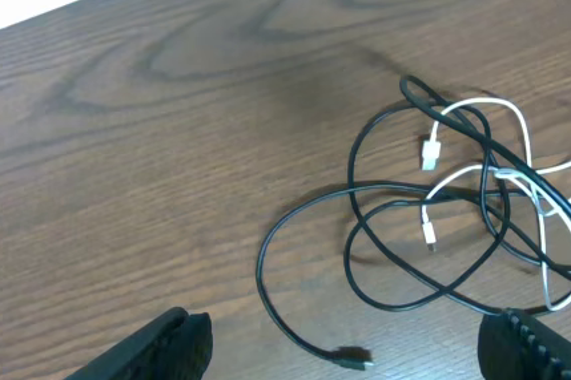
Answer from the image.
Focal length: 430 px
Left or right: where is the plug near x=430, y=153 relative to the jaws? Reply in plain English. Relative to my fingers, the plug near x=430, y=153 is on my right.
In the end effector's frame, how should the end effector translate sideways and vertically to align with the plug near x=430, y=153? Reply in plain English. To line the gripper up with the plug near x=430, y=153 in its own frame, it should move 2.9 in right and 2.9 in down.
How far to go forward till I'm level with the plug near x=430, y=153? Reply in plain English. Counting only the direction the gripper points, the plug near x=430, y=153 is ahead of the jaw tips by 11.0 in.
